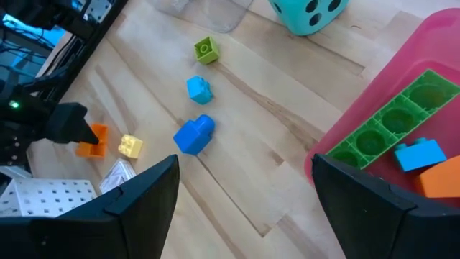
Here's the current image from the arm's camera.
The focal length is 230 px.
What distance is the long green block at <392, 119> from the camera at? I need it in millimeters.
223 mm.
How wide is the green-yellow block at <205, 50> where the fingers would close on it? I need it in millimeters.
37 mm.
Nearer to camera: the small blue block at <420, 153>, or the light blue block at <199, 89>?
The small blue block.
